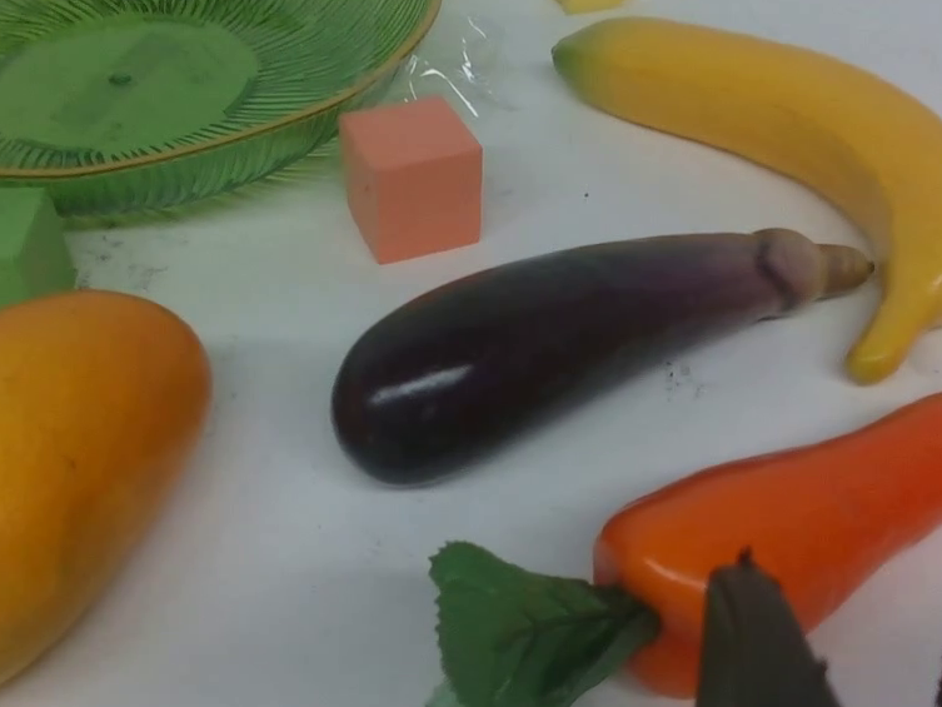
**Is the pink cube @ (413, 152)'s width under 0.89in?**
No.

